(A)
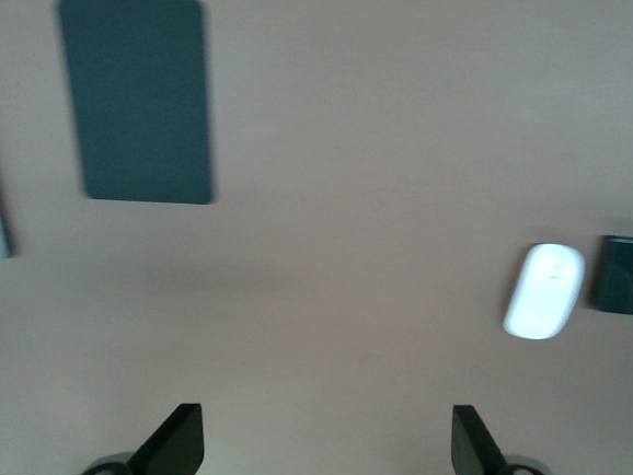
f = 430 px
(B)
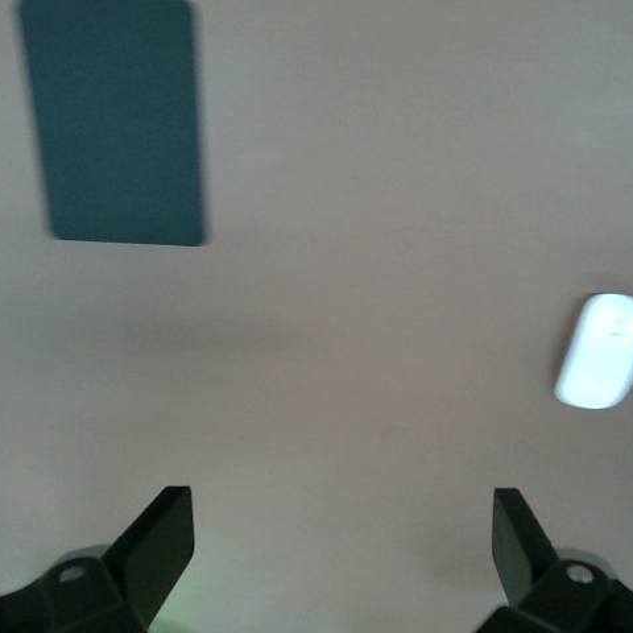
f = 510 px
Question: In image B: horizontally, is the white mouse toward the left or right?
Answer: right

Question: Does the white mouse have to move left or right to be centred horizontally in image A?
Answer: left

